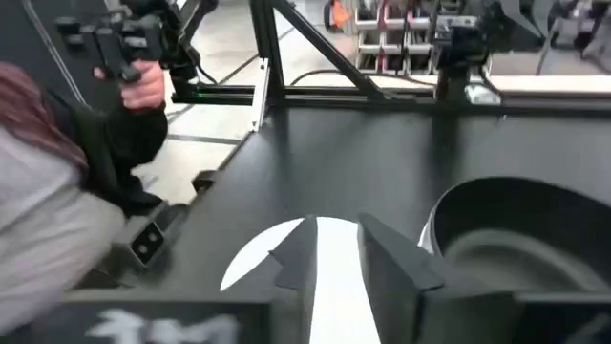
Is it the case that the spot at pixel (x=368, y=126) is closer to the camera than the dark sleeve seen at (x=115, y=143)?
No
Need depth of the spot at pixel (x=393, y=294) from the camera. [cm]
7.3
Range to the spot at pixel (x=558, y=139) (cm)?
48.1
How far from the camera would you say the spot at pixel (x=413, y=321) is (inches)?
2.5
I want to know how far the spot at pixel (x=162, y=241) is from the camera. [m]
0.380
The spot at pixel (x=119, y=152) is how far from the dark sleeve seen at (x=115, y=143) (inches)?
0.6
